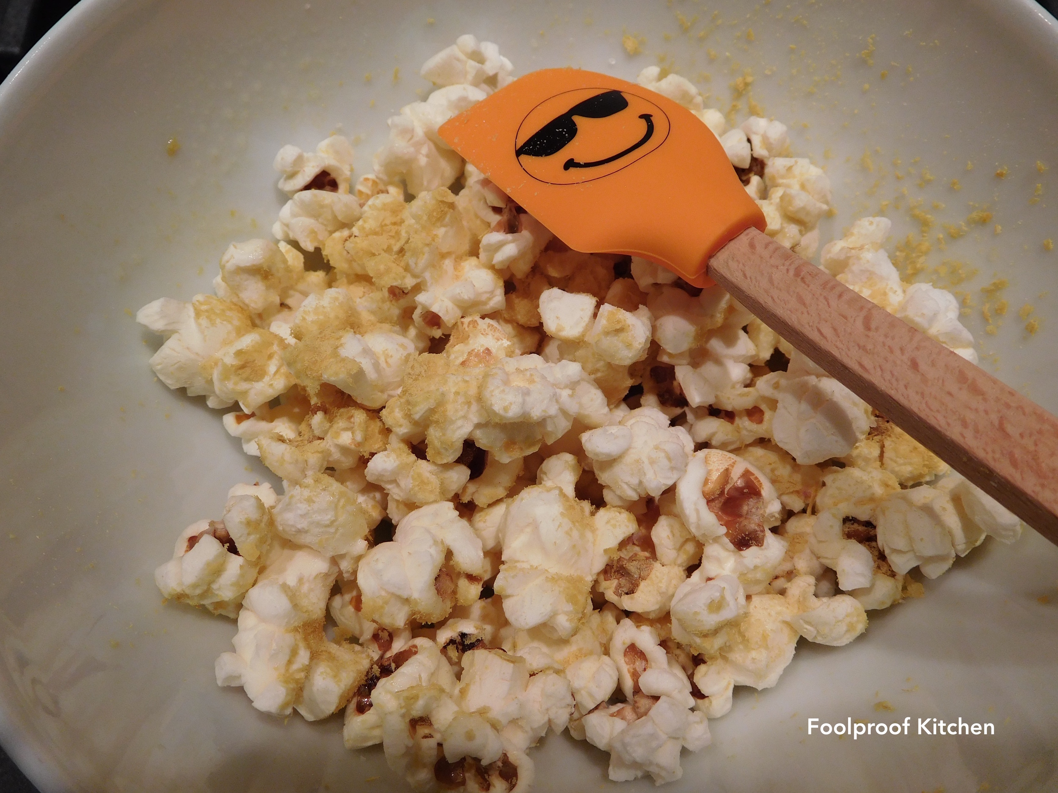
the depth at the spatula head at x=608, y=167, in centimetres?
18 centimetres.
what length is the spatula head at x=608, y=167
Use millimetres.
68 millimetres.
